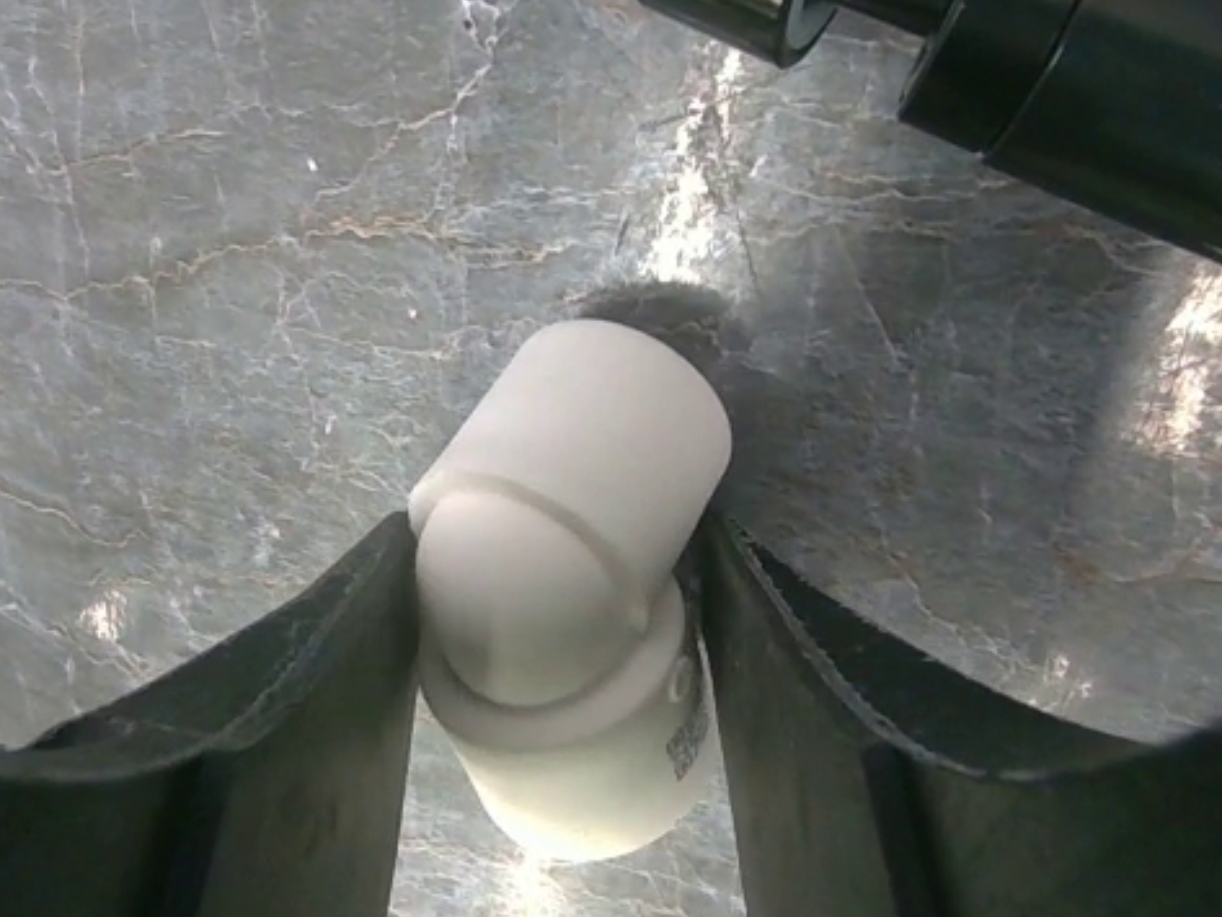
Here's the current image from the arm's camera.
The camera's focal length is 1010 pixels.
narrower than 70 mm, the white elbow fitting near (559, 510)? Yes
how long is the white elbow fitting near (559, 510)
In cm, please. 7.2 cm
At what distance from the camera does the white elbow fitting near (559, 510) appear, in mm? 120 mm
